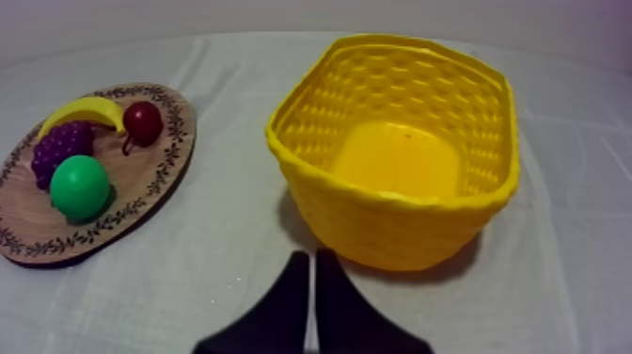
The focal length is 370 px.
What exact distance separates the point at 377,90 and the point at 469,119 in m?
0.11

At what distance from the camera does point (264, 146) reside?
1.303 ft

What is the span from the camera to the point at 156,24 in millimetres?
569

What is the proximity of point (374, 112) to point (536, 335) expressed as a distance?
0.942ft

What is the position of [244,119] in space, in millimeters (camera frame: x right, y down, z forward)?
(-99, -72, 432)

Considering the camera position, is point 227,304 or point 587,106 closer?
point 227,304

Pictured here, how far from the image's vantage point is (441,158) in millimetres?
381

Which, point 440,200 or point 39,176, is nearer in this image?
point 440,200

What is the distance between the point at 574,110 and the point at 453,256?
35.7 centimetres

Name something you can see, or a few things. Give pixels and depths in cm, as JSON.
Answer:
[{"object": "grapes", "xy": [62, 146], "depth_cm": 33.6}, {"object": "basket wall", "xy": [396, 226], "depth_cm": 22.0}, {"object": "board", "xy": [140, 179], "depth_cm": 35.2}]

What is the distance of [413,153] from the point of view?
385 millimetres

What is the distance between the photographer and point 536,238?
304 millimetres

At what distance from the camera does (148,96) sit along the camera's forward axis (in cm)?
44.8

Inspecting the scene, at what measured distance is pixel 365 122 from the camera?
411 mm

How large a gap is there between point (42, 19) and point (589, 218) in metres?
0.98

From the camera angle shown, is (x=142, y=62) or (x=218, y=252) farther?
(x=142, y=62)

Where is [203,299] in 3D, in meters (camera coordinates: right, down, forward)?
(-0.098, 0.097, 0.269)

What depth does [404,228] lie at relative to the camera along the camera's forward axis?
21.9cm
